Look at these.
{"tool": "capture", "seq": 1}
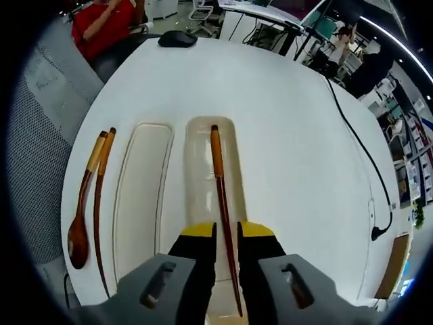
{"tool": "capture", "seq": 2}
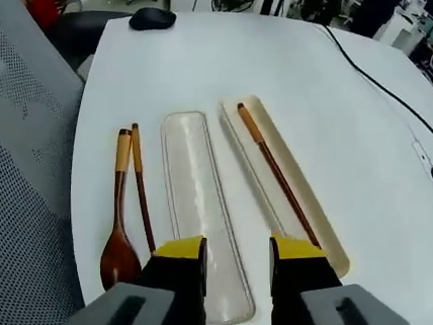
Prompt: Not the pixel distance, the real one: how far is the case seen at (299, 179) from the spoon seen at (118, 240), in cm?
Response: roughly 19.3 centimetres

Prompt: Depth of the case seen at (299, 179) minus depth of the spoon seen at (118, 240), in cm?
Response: roughly 4.8 centimetres

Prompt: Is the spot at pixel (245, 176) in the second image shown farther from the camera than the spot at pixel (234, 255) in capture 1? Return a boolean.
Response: true

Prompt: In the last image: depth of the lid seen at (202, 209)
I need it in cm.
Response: roughly 21.0 centimetres

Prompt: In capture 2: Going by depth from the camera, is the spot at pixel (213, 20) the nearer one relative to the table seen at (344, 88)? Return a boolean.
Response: false

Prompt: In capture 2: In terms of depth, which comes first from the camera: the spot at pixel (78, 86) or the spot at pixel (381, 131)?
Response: the spot at pixel (78, 86)

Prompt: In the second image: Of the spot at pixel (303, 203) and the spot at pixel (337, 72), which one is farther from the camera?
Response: the spot at pixel (337, 72)

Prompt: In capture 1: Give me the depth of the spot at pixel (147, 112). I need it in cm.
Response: roughly 16.8 centimetres

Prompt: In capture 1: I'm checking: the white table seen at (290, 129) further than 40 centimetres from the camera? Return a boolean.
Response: false

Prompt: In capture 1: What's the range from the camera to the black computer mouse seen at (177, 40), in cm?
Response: roughly 23.8 centimetres

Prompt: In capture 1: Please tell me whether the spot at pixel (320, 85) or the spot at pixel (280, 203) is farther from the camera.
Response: the spot at pixel (320, 85)

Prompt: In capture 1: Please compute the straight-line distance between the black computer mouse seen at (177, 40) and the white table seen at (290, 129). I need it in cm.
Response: roughly 31.9 centimetres

